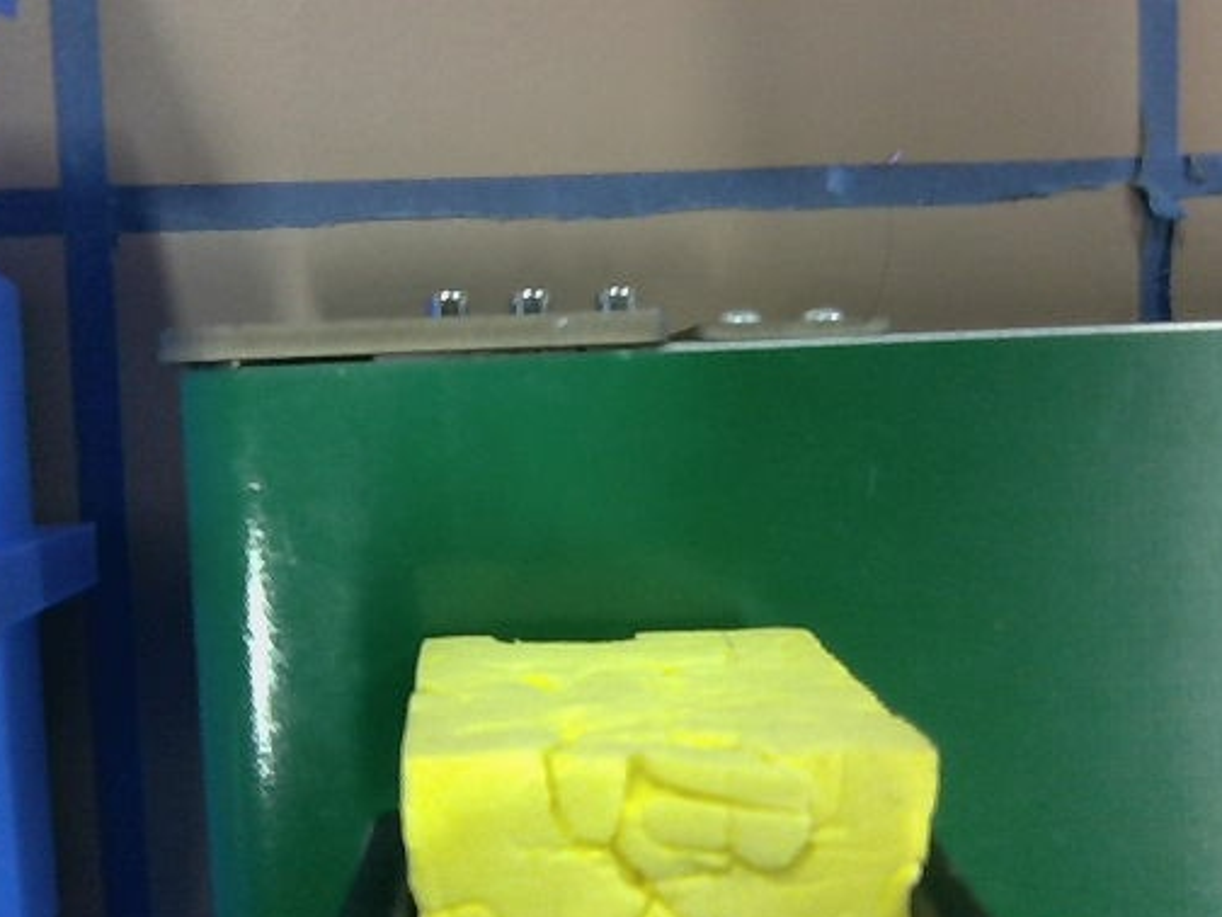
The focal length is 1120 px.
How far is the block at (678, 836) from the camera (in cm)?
12.3
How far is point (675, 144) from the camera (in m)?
0.25
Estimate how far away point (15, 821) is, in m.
0.21
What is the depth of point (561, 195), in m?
0.24
